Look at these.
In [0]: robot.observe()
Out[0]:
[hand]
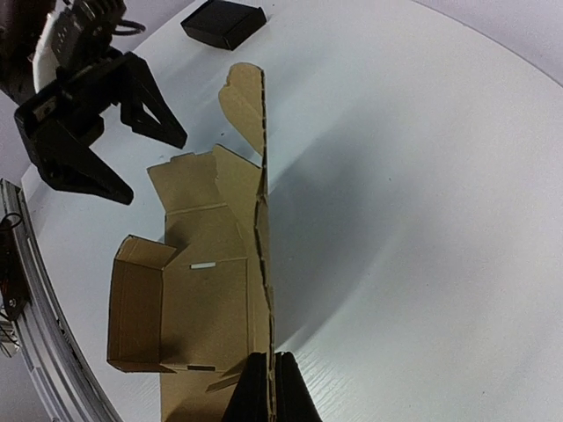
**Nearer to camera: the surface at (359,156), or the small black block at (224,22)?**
surface at (359,156)

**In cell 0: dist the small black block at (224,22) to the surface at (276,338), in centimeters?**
43.7

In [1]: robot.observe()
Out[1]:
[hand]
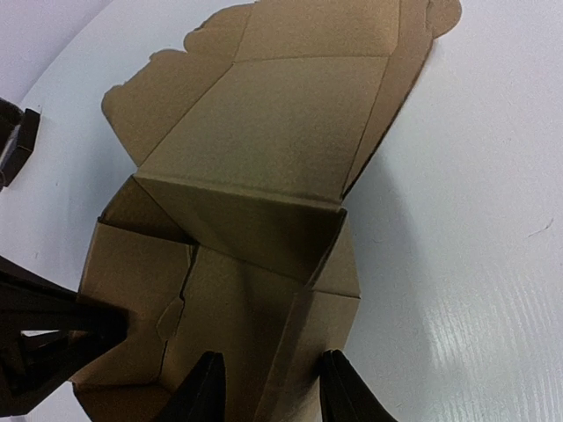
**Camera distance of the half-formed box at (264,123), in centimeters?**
12.1

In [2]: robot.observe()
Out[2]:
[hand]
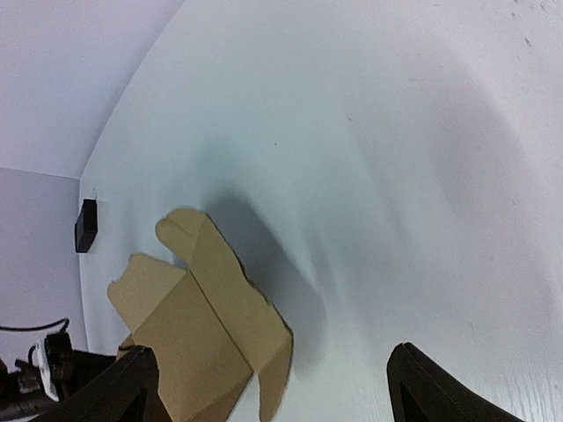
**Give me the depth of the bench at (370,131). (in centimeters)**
18.1

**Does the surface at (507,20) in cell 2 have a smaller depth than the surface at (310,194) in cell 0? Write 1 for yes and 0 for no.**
1

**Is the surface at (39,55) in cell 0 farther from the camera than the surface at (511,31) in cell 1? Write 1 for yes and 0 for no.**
1

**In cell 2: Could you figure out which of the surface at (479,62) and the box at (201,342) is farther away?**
box at (201,342)

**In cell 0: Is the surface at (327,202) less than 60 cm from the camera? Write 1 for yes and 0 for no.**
1

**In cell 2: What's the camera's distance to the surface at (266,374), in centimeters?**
17.3

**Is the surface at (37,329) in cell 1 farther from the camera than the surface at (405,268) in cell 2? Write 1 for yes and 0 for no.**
0

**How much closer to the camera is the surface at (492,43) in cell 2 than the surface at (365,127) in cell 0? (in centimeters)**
18.7

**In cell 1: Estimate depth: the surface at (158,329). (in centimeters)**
15.5

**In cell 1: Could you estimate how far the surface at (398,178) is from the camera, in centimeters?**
13.8

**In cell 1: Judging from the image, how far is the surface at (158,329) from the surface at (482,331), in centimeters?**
16.6

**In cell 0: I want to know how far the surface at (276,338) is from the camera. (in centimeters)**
26.4

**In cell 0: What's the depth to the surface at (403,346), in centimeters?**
23.4

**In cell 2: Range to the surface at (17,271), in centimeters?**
58.0

